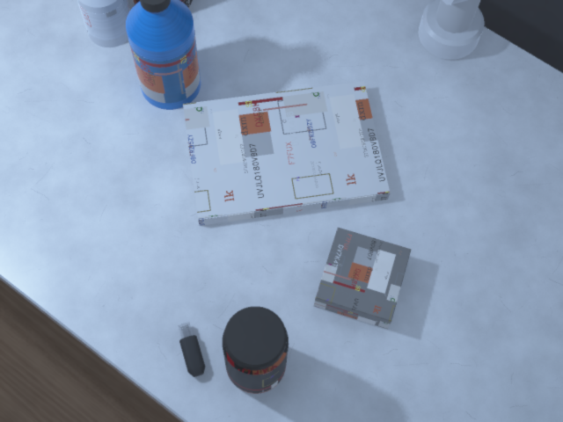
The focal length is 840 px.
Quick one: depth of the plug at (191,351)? around 832 mm
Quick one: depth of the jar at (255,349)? around 735 mm
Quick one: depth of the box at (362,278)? around 851 mm
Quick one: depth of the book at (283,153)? around 919 mm
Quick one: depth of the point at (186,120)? around 932 mm
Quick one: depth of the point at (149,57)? around 862 mm
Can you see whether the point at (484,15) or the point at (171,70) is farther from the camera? the point at (484,15)
